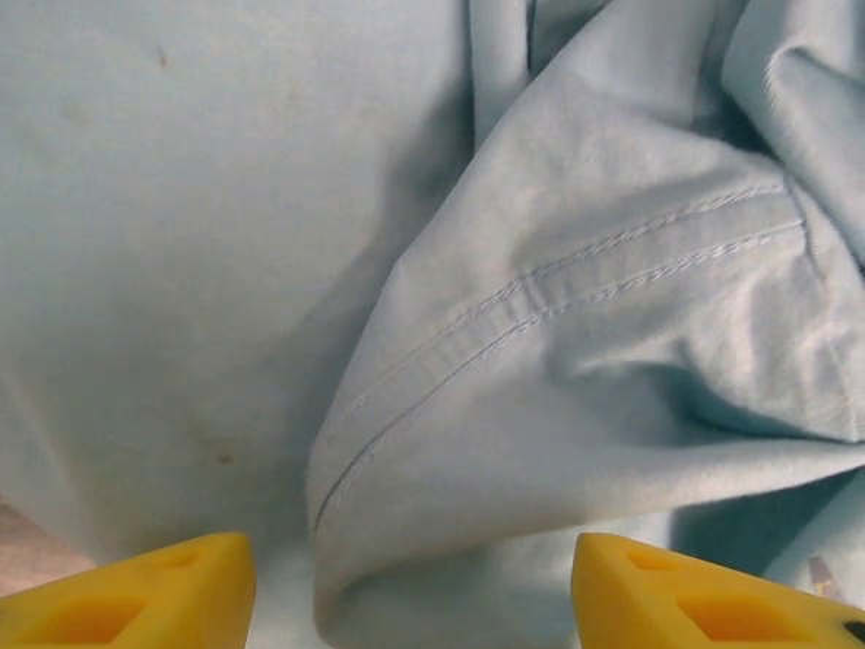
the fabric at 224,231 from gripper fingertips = 6.3 centimetres
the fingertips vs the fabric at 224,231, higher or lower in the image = lower
